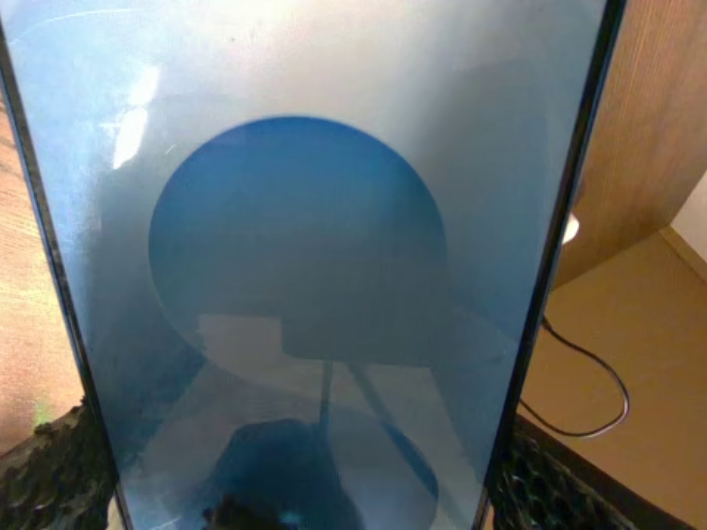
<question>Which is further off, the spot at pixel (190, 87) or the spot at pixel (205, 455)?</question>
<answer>That's the spot at pixel (205, 455).</answer>
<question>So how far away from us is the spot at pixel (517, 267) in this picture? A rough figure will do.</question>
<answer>Roughly 8 centimetres from the viewpoint.</answer>
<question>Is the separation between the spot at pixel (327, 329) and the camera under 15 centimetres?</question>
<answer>Yes</answer>
